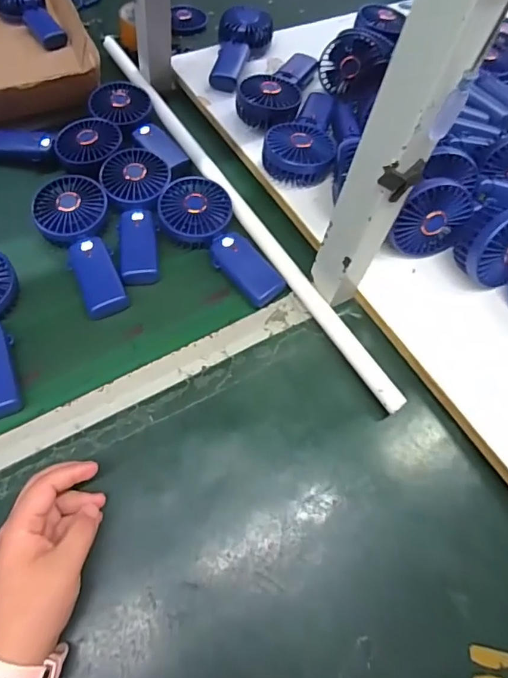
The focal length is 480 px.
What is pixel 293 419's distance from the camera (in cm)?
47.4

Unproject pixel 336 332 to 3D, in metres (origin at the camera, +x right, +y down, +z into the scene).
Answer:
(0.082, -0.010, 0.505)

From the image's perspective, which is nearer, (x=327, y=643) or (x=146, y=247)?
(x=327, y=643)

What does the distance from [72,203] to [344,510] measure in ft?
1.36

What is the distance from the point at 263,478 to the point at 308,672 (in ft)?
0.43

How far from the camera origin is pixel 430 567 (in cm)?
43.4

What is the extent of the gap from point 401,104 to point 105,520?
0.38 meters

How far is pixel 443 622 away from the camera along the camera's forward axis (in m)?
0.42

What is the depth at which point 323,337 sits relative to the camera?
0.51 m

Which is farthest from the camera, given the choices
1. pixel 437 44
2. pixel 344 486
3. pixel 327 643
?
pixel 344 486

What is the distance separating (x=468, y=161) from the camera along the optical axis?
0.53 metres

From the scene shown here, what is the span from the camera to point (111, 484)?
0.42 m

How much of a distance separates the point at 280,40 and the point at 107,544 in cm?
72.4

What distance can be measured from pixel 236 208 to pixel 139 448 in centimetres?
29.1

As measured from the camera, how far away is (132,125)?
591 millimetres

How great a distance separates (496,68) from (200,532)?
2.354 ft

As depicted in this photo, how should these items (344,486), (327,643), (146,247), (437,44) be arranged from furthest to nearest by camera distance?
(146,247)
(344,486)
(327,643)
(437,44)

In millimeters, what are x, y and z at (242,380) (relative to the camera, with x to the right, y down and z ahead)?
(-13, 38, 483)

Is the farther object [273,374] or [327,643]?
[273,374]

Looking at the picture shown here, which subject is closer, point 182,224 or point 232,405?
point 232,405

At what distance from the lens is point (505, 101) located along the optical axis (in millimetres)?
641

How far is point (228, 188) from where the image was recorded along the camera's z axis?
1.873 ft

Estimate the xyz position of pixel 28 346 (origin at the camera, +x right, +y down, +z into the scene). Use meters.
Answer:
(-0.230, 0.007, 0.470)
